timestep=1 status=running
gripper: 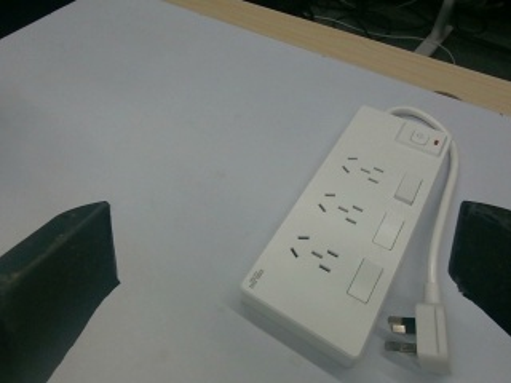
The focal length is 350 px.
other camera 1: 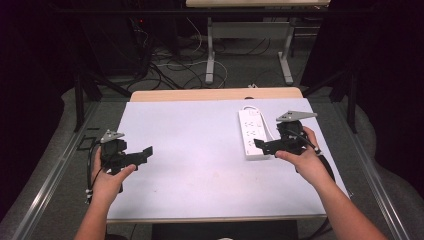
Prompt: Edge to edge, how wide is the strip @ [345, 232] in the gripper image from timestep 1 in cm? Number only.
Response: 8

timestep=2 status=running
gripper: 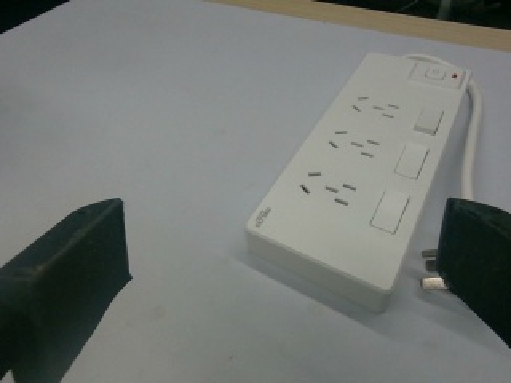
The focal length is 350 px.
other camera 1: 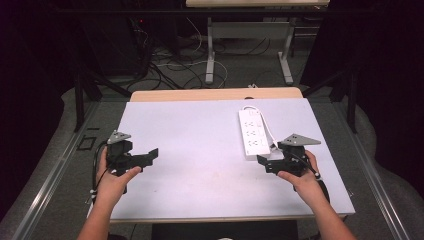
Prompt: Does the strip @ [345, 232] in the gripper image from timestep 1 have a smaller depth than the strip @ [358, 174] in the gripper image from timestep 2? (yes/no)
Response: no

